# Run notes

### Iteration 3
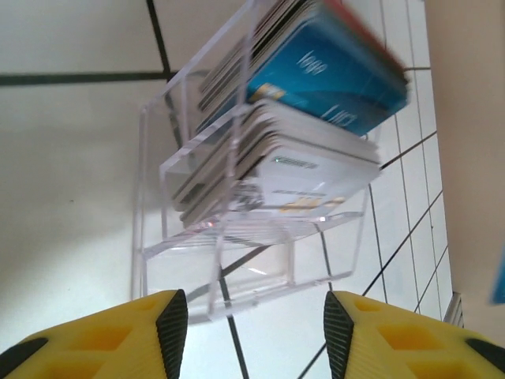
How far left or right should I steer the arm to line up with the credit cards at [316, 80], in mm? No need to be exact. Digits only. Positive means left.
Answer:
-20

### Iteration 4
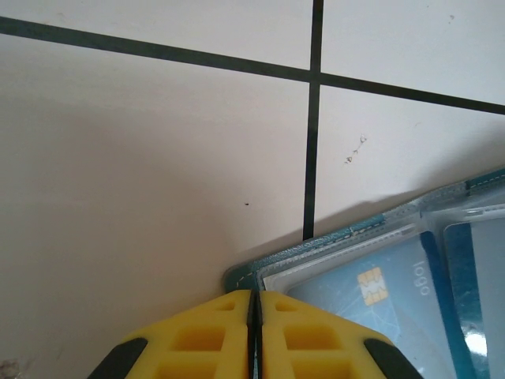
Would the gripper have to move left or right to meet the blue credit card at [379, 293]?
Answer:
right

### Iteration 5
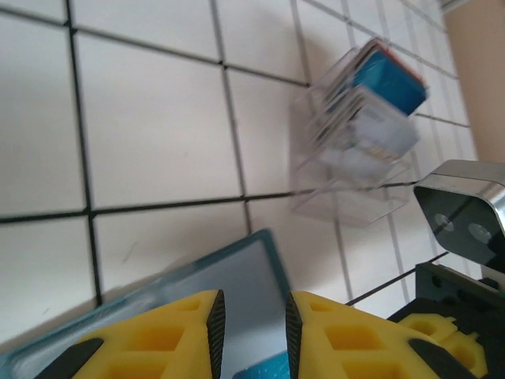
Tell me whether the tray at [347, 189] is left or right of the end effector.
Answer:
right
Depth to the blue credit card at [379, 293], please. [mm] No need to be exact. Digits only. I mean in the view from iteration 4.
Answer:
100

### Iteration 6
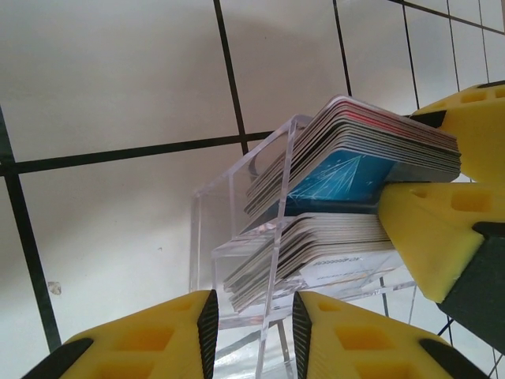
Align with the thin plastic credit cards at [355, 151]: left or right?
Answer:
right
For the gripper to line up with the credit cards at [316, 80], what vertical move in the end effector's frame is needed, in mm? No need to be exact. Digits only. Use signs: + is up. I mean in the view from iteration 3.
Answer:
59

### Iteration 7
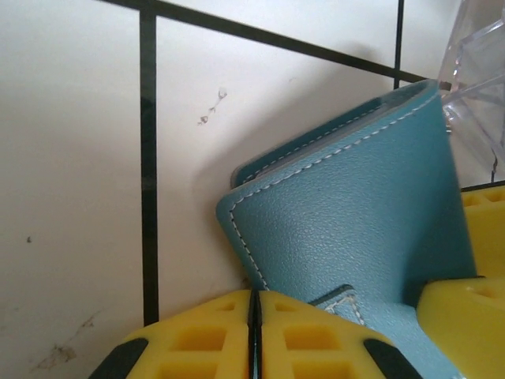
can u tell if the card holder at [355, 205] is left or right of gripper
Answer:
right

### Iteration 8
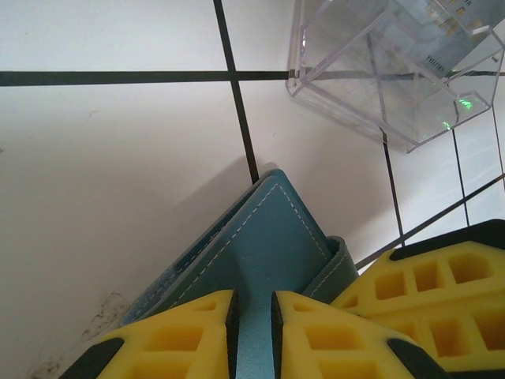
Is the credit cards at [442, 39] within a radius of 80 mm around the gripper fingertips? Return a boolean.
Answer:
False
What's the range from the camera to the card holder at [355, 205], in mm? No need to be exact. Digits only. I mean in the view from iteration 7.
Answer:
87
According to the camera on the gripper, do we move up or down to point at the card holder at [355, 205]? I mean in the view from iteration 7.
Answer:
up
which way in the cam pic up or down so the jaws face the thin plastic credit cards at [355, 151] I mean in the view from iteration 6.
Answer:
up
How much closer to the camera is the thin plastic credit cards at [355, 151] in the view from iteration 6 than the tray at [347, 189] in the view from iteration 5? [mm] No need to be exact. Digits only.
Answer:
205
